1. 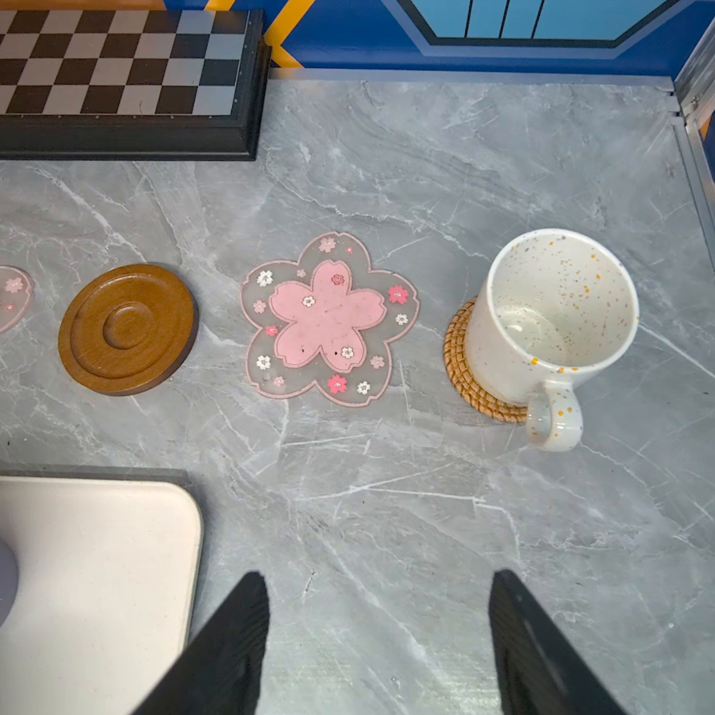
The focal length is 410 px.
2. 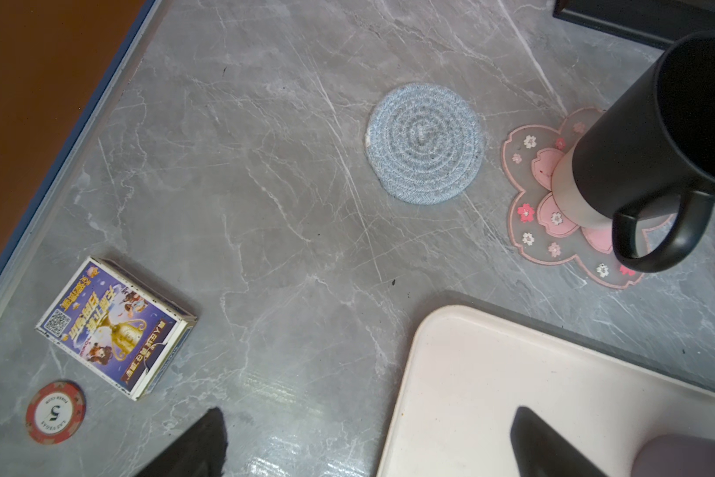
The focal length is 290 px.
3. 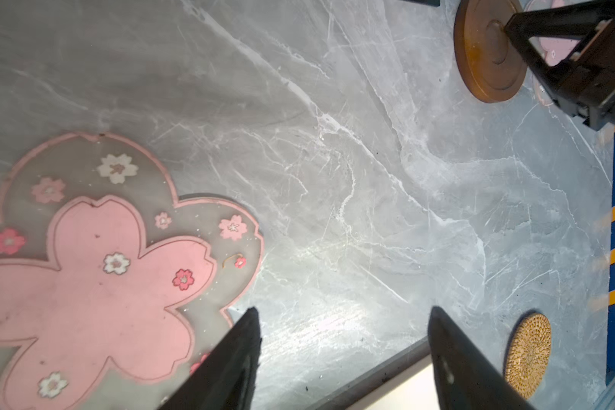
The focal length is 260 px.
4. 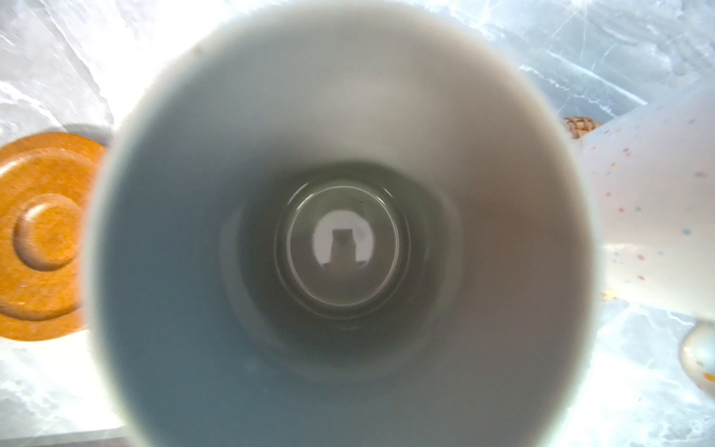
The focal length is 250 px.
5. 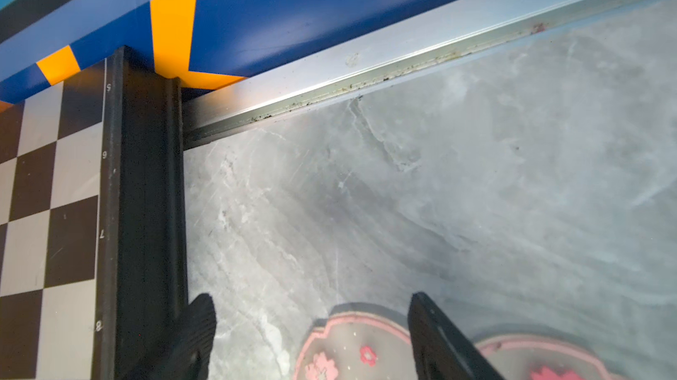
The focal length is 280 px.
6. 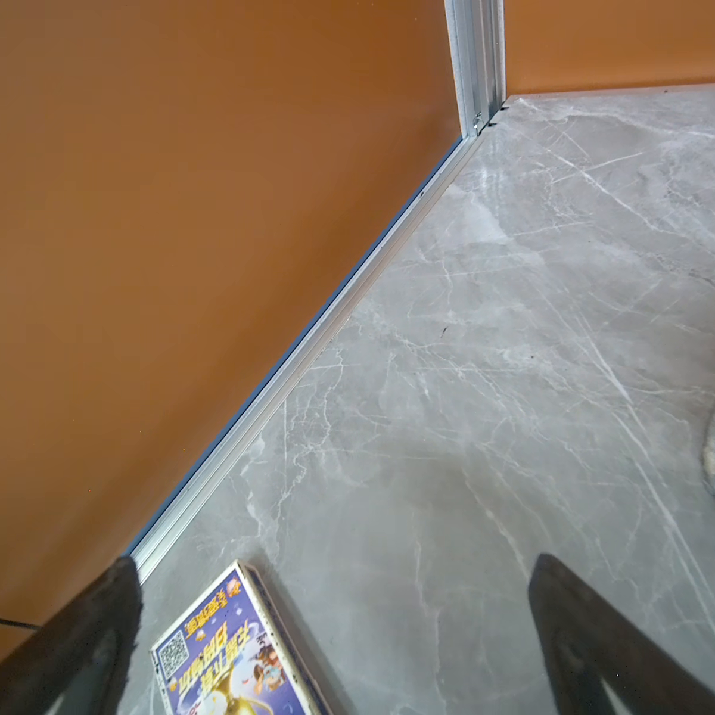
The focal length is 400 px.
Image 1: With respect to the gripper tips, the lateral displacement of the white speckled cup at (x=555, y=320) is 14 cm right.
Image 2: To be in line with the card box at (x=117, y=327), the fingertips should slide 18 cm left.
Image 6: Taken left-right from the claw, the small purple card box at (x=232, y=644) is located 5 cm left.
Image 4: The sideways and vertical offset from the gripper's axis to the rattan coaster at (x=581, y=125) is 15 cm right and 6 cm up.
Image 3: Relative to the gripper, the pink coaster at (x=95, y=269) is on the left.
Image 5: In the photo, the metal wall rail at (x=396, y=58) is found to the right of the gripper.
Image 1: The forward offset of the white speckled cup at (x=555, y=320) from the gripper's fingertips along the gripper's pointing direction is 24 cm.
